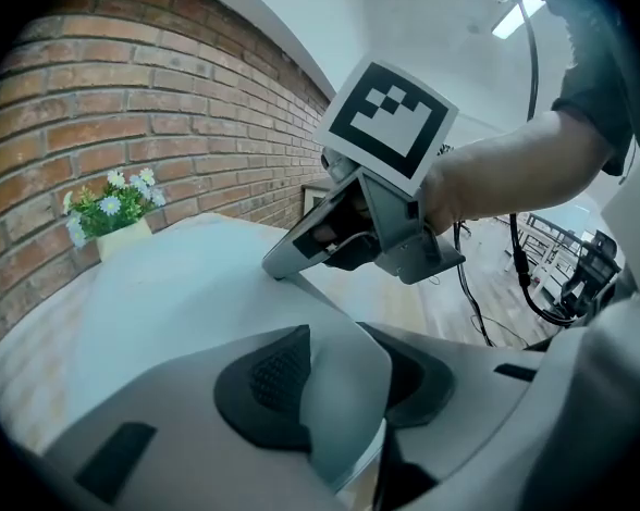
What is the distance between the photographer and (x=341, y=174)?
3.73 inches

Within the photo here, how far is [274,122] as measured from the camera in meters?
0.628

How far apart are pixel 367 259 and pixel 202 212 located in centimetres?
53.6

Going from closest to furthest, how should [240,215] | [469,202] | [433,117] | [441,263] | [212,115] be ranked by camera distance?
[433,117] < [469,202] < [441,263] < [212,115] < [240,215]

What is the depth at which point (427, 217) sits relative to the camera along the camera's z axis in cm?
11.1

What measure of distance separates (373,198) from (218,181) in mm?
588

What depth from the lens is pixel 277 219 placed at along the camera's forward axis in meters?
0.916

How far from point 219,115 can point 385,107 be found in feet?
1.972

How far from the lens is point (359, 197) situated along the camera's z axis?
10.0 centimetres

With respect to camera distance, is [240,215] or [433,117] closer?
[433,117]

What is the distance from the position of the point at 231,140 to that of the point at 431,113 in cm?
63.7

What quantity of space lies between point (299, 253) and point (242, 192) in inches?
24.19

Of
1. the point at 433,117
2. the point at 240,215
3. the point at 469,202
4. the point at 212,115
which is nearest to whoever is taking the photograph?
the point at 433,117

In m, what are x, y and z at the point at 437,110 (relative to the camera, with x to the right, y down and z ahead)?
(0.064, -0.079, 0.059)

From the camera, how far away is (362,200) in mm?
101

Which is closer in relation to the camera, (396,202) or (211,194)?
(396,202)

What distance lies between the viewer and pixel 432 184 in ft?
0.305

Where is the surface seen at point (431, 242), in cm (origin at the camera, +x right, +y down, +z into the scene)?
(9.5, -1.0, 12.3)

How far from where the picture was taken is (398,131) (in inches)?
2.59

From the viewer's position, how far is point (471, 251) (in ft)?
6.994

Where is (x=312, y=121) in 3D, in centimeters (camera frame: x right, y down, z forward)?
(-5.8, -94.5, 95.5)

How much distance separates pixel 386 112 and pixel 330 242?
0.300 feet
